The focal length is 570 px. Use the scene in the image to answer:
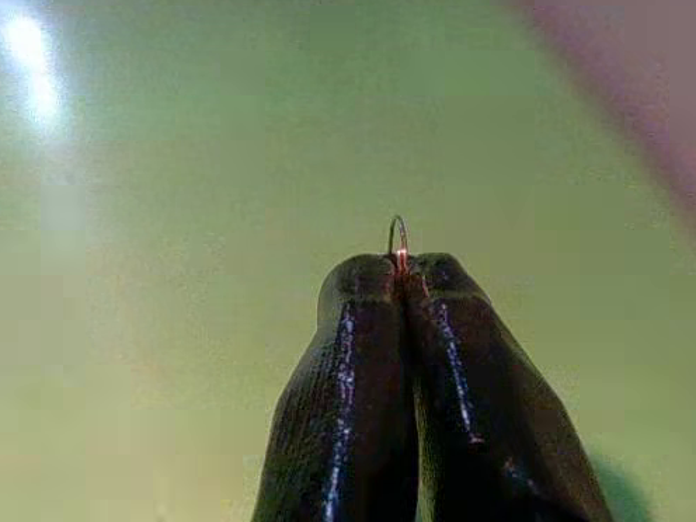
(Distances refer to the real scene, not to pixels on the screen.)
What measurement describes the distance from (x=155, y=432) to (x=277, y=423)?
0.109 meters

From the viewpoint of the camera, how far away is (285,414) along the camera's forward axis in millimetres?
67

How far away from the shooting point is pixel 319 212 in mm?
225

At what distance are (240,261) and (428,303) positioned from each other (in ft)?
0.457

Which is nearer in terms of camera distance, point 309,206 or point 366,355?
point 366,355

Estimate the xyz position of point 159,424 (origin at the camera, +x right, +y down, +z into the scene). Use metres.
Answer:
(-0.054, 0.047, 0.163)

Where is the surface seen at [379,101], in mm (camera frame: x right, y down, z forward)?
(16, -79, 281)

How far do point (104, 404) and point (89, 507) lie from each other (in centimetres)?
3.0

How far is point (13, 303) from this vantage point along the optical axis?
19.4 cm

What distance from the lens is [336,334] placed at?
0.068m

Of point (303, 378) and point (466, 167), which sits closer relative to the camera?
point (303, 378)

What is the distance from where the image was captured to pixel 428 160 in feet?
0.813

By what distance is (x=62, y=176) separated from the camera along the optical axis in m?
0.242

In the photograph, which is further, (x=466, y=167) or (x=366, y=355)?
(x=466, y=167)

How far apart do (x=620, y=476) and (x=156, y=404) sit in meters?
0.131

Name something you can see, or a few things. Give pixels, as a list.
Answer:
- thin metal key ring (397, 239)

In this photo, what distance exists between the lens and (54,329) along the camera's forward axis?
0.187 m

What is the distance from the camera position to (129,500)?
0.487 ft
